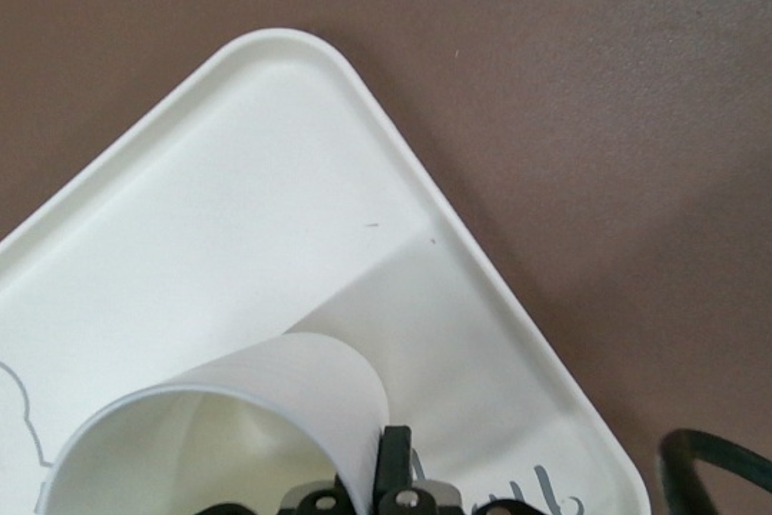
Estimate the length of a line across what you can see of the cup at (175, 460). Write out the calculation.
True size ≈ 7.1 cm
Edges: (58, 460), (375, 461)
Apparent size = √((375 − 58)² + (461 − 460)²) = 317 px
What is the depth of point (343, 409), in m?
0.136
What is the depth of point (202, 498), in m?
0.163
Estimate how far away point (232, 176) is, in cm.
20.0
